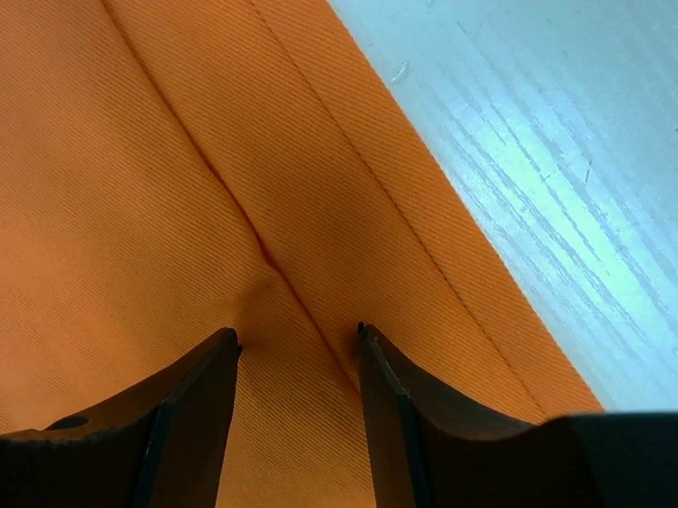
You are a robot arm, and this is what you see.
How far does the TCP still need to travel forward to reach the level of the fabric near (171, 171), in mm?
Answer:
41 mm.
Exercise: find the lateral displacement from the fingertips to the fabric. Use mm.
Answer:
Left 41 mm.
